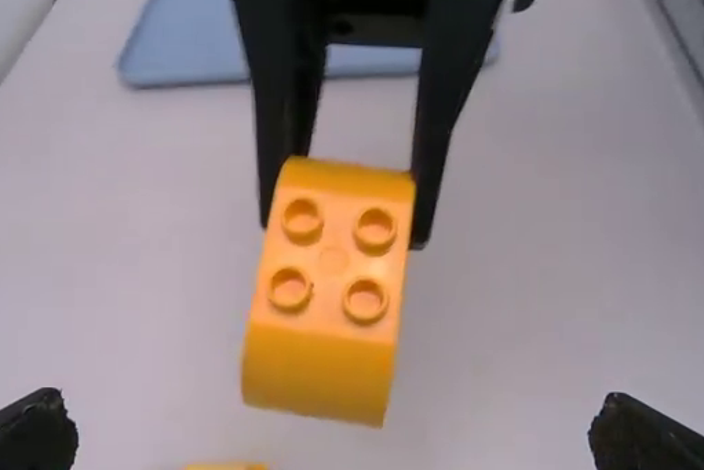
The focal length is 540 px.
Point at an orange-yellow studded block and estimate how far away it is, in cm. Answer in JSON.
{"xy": [327, 301], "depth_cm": 11.2}
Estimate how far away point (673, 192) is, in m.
0.388
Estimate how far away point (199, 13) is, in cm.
60.3
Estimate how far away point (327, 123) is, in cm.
47.3
